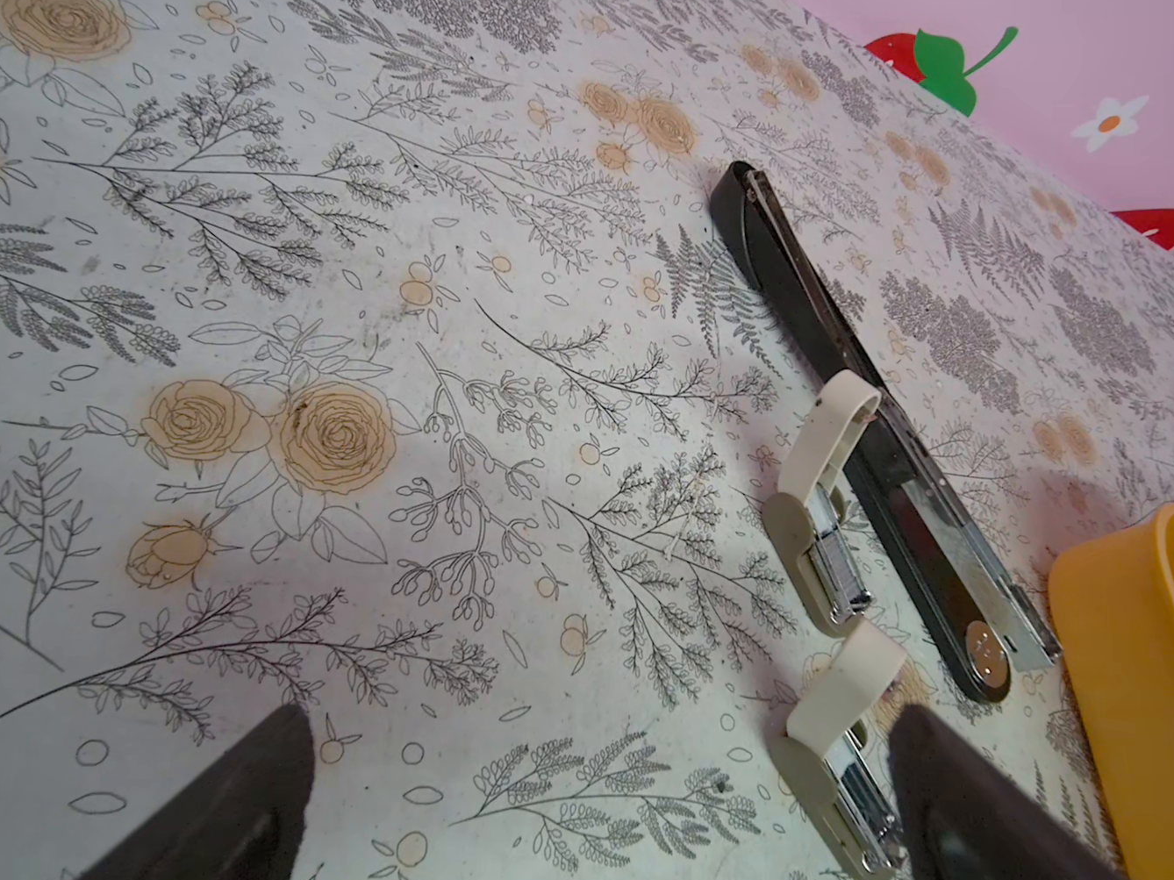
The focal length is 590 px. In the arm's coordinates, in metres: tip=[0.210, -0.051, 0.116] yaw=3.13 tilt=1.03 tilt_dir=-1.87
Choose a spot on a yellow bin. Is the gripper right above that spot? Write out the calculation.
Yellow bin: pixel (1165, 583)
Where the gripper would land: (446, 743)
Gap right in the image ≈ 0.320 m
Gap up in the image ≈ 0.059 m
Image right, in the arm's axes = (cos(yaw), sin(yaw)) = (cos(3.13), sin(3.13)) = (-1.000, 0.012)
Image up, in the arm's axes = (-sin(yaw), cos(yaw)) = (-0.012, -1.000)
Move = gap right × image right + gap up × image up = 0.320 × (-1.000, 0.012) + 0.059 × (-0.012, -1.000) = (-0.321, -0.055) m
Goal = tip + move = (0.210, -0.051) + (-0.321, -0.055) = (-0.111, -0.106) m
Distance to move = √((-0.321)² + (-0.055)²) = 0.326 m
Lined up (within 0.02 m)? 0.326 ≥ 0.02, so no
